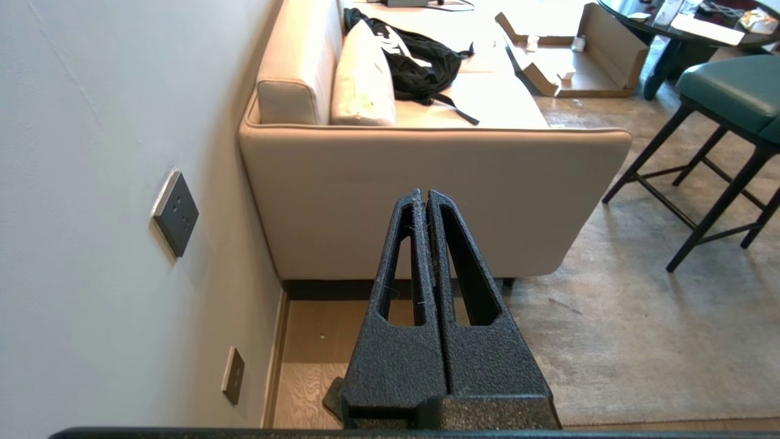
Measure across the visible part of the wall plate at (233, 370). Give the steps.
Real size ≈ 8.7 cm
Opposite edges: (228, 399), (237, 351)
Size in the image = √((237 - 228)² + (399 - 351)²) = 49 px
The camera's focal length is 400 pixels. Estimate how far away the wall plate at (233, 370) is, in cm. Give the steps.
Distance from the camera = focal length · real size / size in the image = 400 · 8.7 / 49 = 71.0 cm
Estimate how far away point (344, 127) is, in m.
0.807
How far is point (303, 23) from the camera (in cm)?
92.4
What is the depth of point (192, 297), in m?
0.586
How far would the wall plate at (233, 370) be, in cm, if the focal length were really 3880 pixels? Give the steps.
Distance from the camera = focal length · real size / size in the image = 3880 · 8.7 / 49 = 688.9 cm
